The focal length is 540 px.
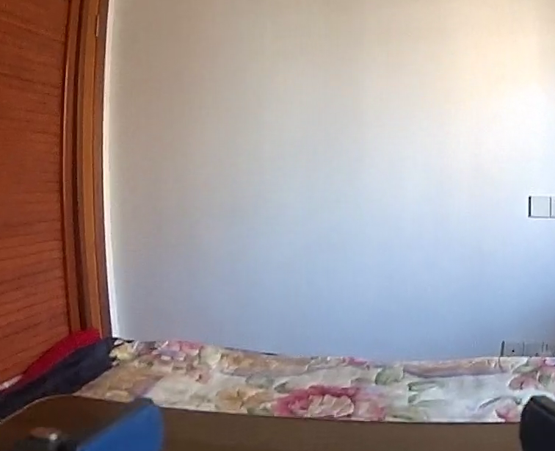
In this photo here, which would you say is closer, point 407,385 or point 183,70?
point 407,385

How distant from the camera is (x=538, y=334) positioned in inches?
76.26

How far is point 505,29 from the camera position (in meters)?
1.91

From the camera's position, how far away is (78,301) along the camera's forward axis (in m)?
1.38

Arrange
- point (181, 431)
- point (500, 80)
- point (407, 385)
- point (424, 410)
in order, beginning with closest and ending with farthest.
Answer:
point (181, 431) < point (424, 410) < point (407, 385) < point (500, 80)

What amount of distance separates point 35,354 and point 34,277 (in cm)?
18.8

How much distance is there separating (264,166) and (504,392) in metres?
1.36

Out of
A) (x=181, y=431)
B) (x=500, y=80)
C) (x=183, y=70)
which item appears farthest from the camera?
(x=183, y=70)

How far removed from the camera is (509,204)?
6.389 feet

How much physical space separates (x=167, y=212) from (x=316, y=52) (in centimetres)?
92.4

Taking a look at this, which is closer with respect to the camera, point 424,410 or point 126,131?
point 424,410

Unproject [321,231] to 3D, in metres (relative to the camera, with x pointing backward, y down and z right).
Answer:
(-2.165, 0.022, 0.174)

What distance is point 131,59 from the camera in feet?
7.76

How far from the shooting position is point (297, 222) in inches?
86.19

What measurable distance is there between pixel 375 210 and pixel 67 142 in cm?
121.0

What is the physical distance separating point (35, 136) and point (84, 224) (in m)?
0.29

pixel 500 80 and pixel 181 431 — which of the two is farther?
pixel 500 80

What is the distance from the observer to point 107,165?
7.949 ft

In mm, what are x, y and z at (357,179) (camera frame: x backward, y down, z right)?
(-2112, -182, 313)

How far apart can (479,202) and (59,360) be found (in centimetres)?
156.8

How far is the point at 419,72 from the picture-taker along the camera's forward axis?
2.02 metres

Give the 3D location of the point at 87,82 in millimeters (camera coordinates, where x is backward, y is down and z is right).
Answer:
(-2242, -636, -846)

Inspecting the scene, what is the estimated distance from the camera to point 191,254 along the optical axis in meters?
2.33
